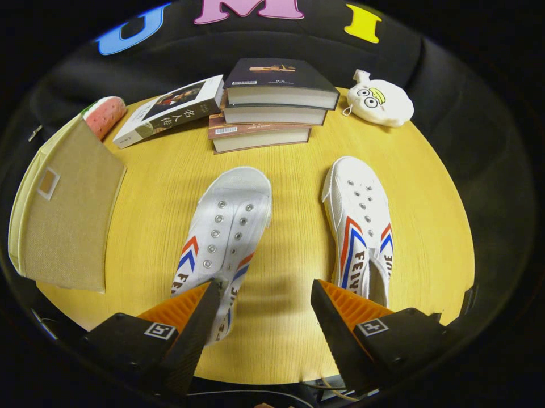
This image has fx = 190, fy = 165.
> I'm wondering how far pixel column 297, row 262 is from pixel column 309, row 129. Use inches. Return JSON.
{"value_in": 9.7}
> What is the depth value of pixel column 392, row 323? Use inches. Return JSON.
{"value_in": 2.3}
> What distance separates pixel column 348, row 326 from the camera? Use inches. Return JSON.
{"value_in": 2.8}
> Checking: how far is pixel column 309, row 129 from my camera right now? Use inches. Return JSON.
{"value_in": 11.6}
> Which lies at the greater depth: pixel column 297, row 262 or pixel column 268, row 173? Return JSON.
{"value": "pixel column 268, row 173"}
